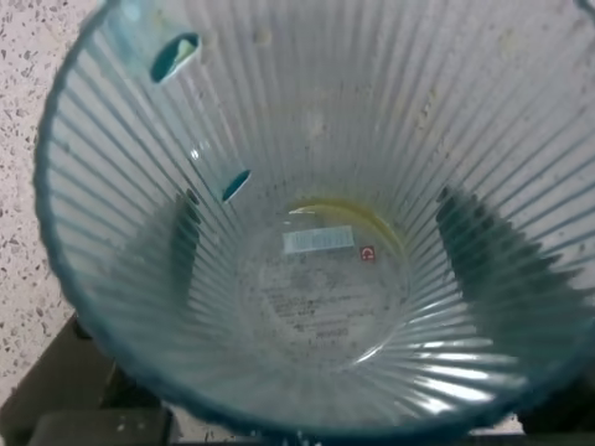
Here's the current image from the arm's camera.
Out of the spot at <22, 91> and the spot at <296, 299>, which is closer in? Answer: spot at <296, 299>
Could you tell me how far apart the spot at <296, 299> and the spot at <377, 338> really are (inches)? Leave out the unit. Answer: 1.3
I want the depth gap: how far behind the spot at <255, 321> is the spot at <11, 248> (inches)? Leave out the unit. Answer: 1.3
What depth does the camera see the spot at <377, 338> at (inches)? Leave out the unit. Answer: 5.7
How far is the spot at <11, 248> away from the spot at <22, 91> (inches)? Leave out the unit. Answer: 3.0
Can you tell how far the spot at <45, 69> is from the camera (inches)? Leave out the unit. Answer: 7.4
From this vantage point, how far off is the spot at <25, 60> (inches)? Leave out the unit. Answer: 7.5
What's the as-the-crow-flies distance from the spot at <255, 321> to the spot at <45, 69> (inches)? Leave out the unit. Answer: 6.3
